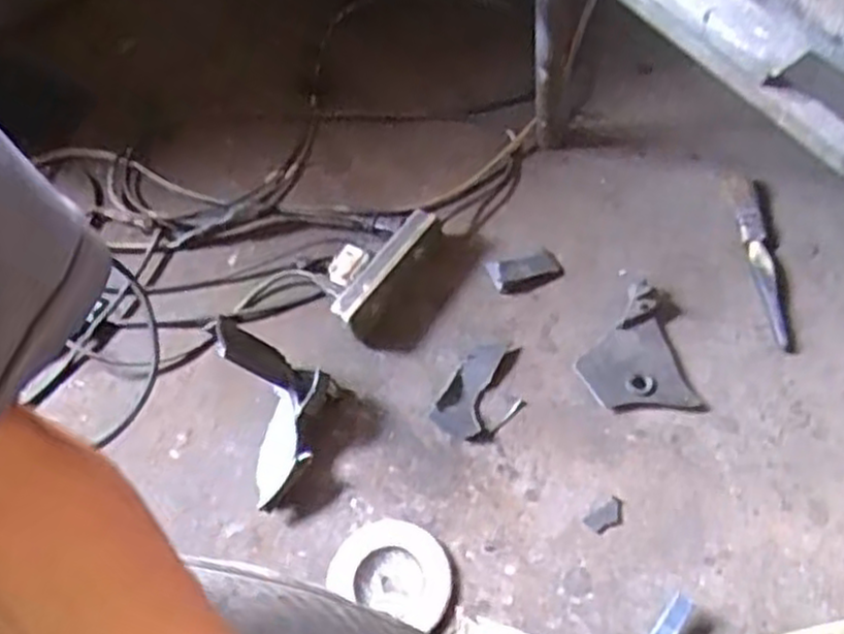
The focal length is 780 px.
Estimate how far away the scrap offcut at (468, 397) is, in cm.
67.5
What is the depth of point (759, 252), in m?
0.71
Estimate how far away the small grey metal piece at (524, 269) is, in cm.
71.6
